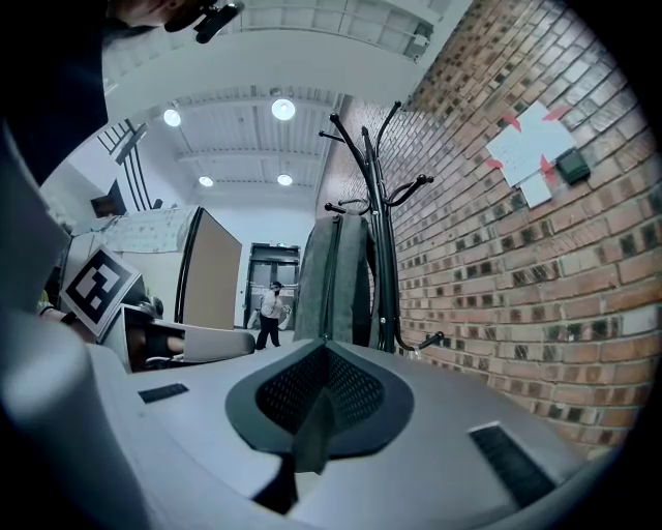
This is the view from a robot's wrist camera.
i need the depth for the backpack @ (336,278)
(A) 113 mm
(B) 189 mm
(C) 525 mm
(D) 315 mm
B
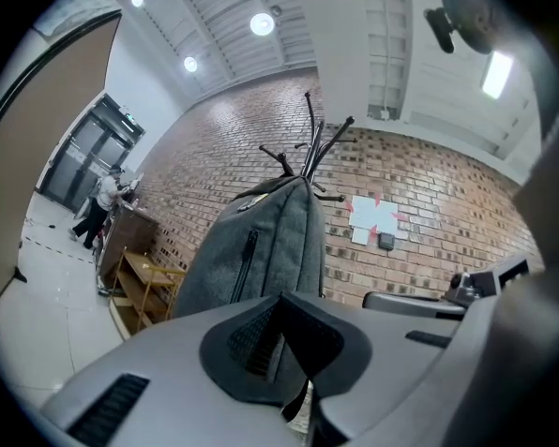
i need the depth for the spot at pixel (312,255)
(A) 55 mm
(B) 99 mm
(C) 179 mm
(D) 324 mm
C
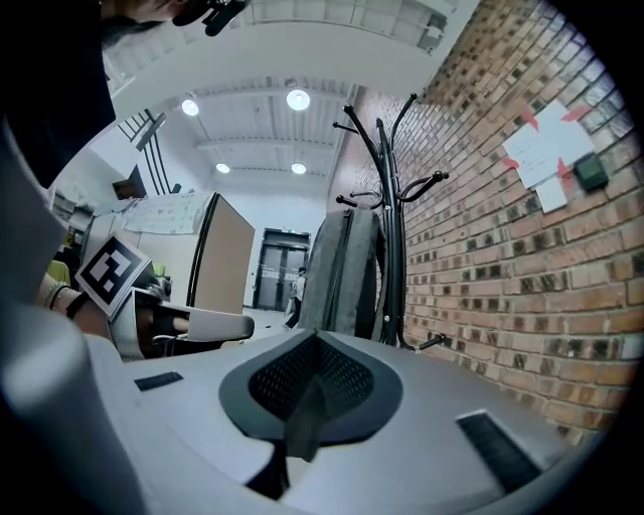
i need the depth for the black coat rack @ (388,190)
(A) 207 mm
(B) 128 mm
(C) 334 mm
C
